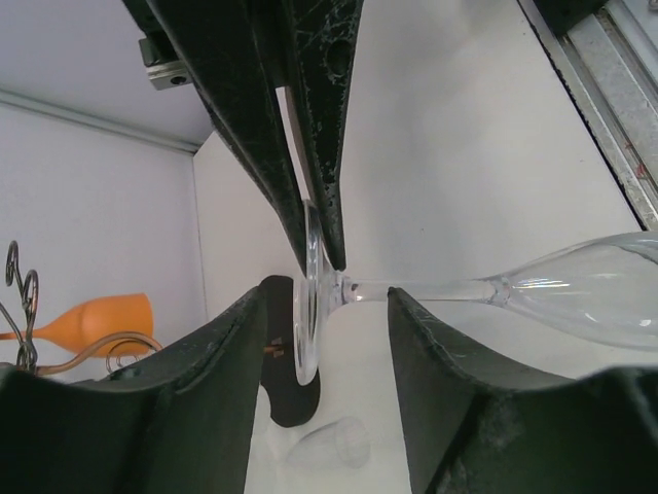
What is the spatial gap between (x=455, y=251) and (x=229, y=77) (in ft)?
1.14

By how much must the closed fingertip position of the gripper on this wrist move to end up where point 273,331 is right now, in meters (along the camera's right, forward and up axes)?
(-0.085, 0.450, -0.107)

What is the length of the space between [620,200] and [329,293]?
281mm

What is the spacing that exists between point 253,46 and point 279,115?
0.02 meters

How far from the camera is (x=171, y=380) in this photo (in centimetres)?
6.7

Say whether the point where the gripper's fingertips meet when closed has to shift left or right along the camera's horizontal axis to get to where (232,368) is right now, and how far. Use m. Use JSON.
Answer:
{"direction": "left", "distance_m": 0.023}

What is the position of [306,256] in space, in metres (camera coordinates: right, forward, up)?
(-0.009, 0.144, -0.003)

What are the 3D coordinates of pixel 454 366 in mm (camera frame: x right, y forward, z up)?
(24, 77, -23)

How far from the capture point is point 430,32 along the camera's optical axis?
46.4 centimetres

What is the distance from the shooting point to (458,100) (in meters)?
0.43

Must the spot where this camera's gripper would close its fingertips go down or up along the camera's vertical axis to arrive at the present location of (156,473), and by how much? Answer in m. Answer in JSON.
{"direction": "down", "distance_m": 0.018}

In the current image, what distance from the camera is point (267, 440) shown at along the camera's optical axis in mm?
609

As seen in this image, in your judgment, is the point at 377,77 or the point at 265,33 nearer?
the point at 265,33

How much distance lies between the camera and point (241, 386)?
0.362 feet

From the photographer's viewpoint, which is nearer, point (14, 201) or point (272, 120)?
point (272, 120)

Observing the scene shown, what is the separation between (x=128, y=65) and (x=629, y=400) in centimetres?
89.8

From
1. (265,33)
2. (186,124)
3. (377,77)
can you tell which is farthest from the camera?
(186,124)

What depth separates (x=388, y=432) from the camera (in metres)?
0.45

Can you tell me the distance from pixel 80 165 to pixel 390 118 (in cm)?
64.5

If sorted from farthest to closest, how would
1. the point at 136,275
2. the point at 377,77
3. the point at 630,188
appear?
the point at 136,275
the point at 377,77
the point at 630,188

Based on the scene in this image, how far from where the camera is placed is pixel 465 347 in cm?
8.9

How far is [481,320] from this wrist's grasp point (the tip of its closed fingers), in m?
0.28

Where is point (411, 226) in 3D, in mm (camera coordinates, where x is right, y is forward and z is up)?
(90, 454, 24)

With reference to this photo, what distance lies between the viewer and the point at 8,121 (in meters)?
0.74

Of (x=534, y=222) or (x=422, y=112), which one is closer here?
(x=534, y=222)

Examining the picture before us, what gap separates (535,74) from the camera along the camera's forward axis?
0.37 m

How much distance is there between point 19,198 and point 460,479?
0.85m
